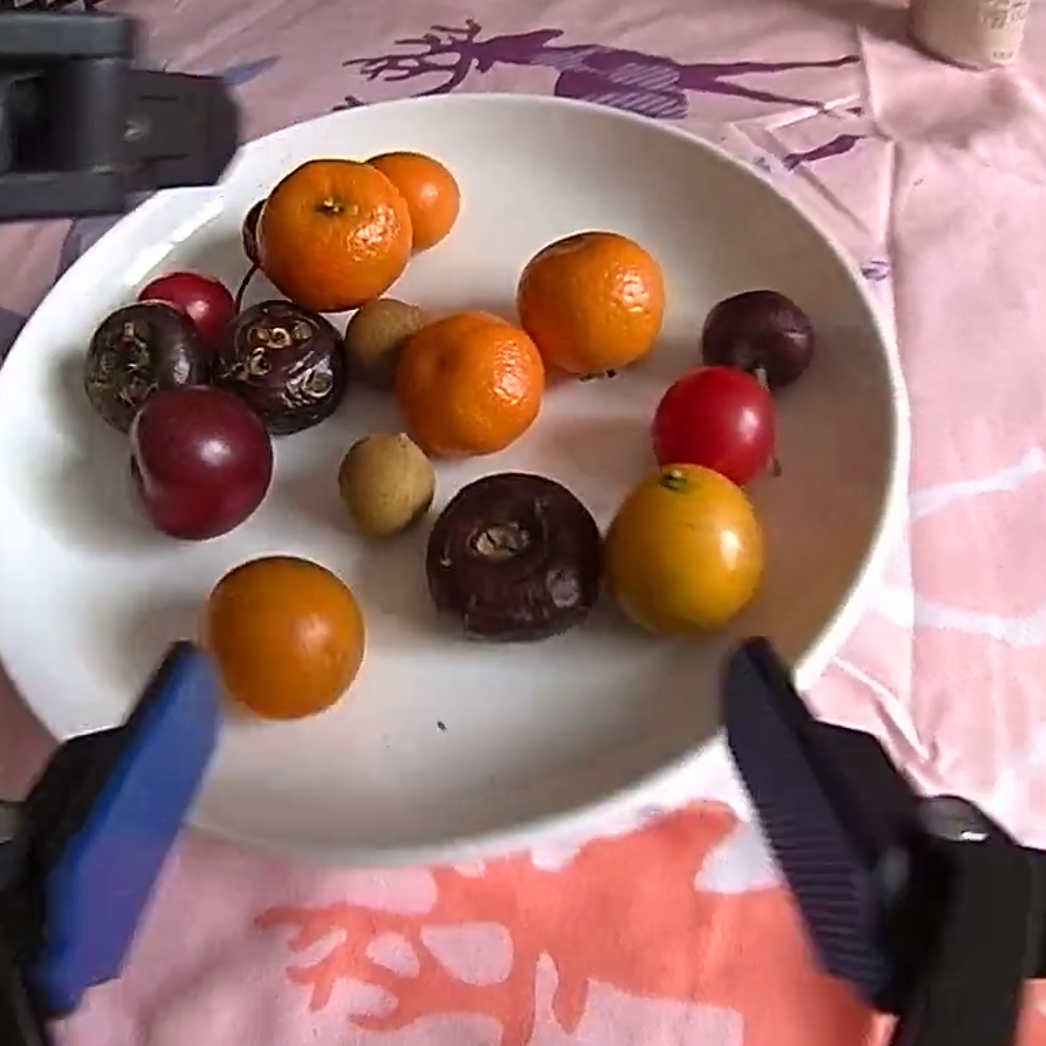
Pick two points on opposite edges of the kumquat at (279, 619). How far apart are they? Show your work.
Real span ≈ 3.5 cm
Opposite edges: (254, 559), (319, 711)
Span in the image = √((319 - 254)² + (711 - 559)²) = 165 px
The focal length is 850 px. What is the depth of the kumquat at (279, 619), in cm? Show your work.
Distance from the camera = focal length · real span / span in the image = 850 · 3.5 / 165 = 18.0 cm
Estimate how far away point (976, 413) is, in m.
0.218
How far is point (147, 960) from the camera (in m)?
0.158
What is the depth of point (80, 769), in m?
0.082
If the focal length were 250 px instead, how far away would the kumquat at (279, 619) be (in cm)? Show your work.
Distance from the camera = focal length · real span / span in the image = 250 · 3.5 / 165 = 5.3 cm
